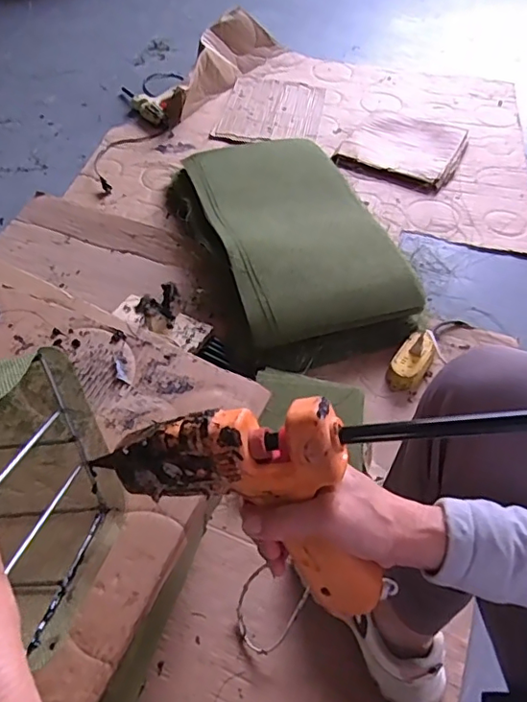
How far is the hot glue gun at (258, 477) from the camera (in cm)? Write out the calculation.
Edges: (119, 441), (380, 597)
Real span ≈ 19.9 cm
Span in the image = sqrt((380 - 119)^2 + (597 - 441)^2) = 304 px
Focal length ≈ 550 px
Distance = focal length * real span / span in the image = 550 * 19.9 / 304 = 36.0 cm
